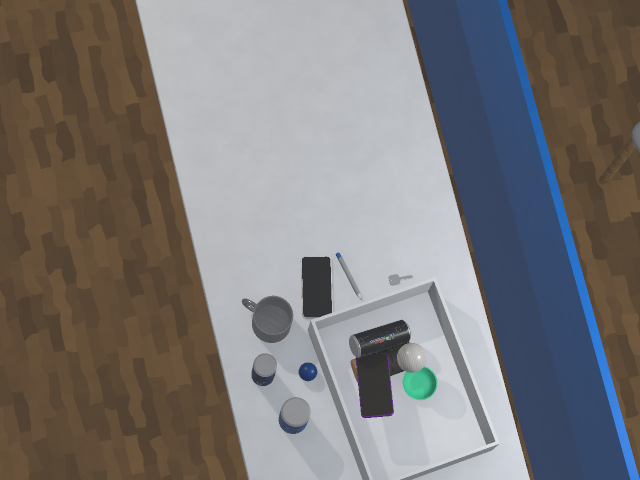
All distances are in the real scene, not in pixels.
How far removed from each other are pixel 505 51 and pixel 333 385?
874 millimetres

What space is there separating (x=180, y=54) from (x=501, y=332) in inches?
49.56

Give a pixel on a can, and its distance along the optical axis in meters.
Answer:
(379, 338), 4.517 meters

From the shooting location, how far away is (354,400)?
459.6 cm

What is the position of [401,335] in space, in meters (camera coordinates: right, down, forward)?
(0.183, 0.214, 4.537)

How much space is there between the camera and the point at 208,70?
15.610ft

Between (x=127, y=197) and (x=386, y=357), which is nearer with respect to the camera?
(x=386, y=357)

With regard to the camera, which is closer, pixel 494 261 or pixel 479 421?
pixel 479 421

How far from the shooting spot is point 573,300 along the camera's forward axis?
455.2 cm

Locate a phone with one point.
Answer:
(316, 286)

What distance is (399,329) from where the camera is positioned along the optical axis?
4.537m

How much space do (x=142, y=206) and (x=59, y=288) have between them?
31.9cm

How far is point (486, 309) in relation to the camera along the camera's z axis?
18.143 ft

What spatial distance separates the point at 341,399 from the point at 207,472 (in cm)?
100.0

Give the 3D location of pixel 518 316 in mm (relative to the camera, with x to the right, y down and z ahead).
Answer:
(507, 196, 5173)

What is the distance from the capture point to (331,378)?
4499 millimetres

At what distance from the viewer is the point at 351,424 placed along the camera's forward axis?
4465 millimetres

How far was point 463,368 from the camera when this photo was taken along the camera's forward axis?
4556 millimetres

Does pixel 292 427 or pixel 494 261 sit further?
pixel 494 261
